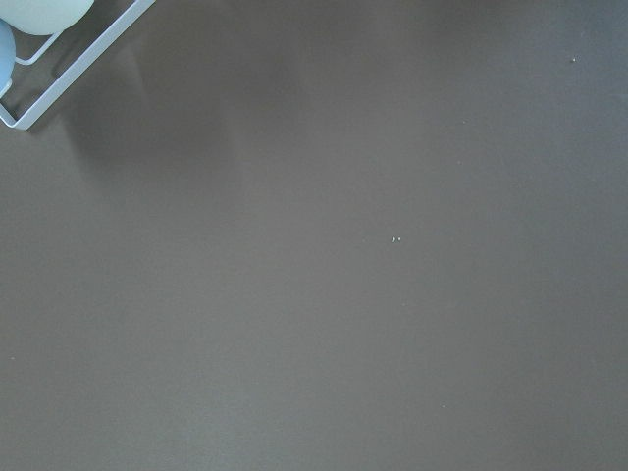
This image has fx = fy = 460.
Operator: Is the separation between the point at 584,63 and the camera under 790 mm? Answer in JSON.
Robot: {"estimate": true}
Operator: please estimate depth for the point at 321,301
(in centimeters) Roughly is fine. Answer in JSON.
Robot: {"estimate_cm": 35}
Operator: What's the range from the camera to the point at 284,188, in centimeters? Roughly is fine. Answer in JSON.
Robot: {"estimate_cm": 34}
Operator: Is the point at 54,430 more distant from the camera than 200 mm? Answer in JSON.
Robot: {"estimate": true}
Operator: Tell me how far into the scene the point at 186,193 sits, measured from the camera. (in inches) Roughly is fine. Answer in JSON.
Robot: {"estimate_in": 14}
